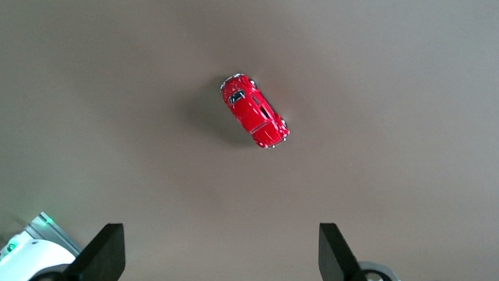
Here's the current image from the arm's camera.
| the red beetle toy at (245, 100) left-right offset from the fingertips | Right by 0.5 inches. |
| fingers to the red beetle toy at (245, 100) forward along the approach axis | 10.1 inches. |
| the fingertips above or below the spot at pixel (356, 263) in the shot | Above. |
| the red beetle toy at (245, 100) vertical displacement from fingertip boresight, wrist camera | Up by 1.8 inches. |
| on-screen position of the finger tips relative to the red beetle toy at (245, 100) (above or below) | Below. |
